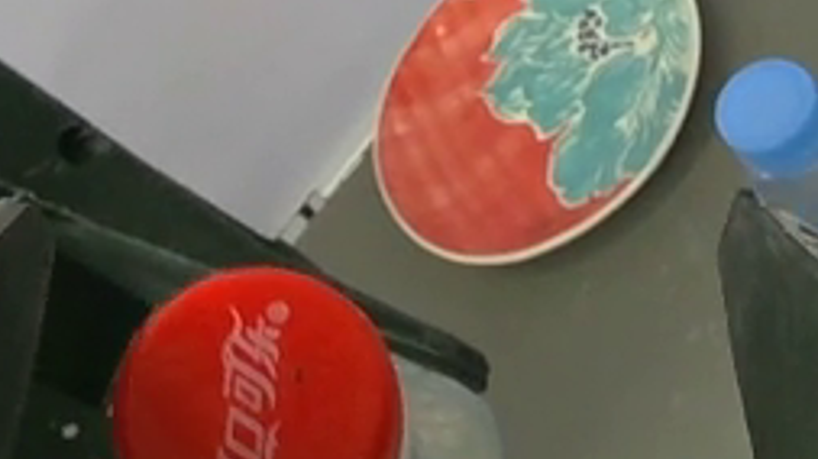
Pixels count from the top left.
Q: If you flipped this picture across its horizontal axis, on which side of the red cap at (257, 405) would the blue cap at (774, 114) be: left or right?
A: right
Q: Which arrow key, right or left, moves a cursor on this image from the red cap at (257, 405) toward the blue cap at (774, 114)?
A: right
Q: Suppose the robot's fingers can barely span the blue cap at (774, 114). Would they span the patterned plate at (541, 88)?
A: no
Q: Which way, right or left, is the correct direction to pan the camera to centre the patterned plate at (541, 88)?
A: right
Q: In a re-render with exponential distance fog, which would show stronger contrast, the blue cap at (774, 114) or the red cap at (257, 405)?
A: the red cap
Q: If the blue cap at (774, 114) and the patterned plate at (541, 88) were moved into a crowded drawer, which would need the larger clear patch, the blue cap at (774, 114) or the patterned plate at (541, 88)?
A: the patterned plate
